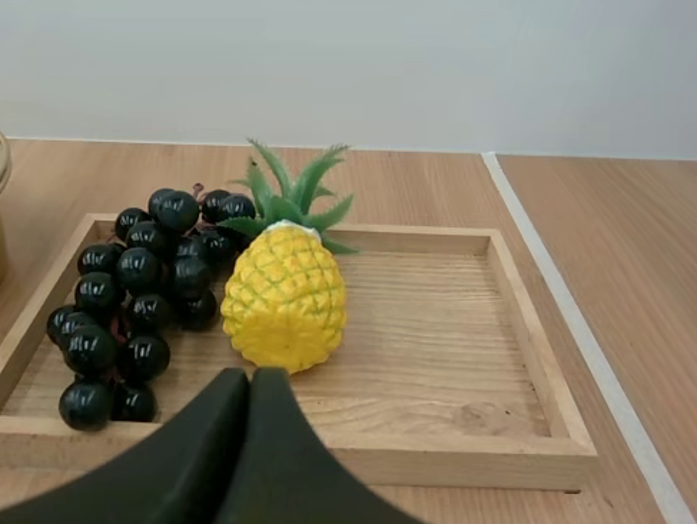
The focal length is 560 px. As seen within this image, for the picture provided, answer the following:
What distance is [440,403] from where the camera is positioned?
26.3 cm

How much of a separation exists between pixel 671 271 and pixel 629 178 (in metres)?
0.126

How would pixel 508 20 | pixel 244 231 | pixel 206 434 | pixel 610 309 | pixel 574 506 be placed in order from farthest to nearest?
pixel 508 20 → pixel 610 309 → pixel 244 231 → pixel 574 506 → pixel 206 434

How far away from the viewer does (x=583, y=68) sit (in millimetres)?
446

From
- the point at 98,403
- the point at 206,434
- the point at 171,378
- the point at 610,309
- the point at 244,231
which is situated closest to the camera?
the point at 206,434

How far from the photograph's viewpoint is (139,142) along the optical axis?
470 mm

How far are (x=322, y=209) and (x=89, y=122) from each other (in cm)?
22.6

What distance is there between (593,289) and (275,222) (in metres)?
0.201

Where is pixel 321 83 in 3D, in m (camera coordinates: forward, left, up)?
(0.446, 0.023, 0.145)

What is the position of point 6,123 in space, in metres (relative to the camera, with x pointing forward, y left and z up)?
(0.456, 0.296, 0.120)

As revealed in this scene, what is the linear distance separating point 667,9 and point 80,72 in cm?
45.8

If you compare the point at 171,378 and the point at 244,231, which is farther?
the point at 244,231

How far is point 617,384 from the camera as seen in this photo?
29.0 centimetres

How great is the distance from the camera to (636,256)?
38.0cm

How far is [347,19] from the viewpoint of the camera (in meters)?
0.414

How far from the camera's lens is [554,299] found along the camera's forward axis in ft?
1.114

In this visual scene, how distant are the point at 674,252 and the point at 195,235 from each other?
1.041 ft

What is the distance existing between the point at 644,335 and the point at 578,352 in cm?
4.6

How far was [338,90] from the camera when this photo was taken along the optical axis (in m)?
0.450

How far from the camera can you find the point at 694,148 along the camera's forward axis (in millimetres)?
495

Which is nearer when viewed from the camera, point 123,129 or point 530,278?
point 530,278

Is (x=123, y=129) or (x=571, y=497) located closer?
(x=571, y=497)

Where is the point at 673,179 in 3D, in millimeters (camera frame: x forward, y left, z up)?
(470, -268, 69)
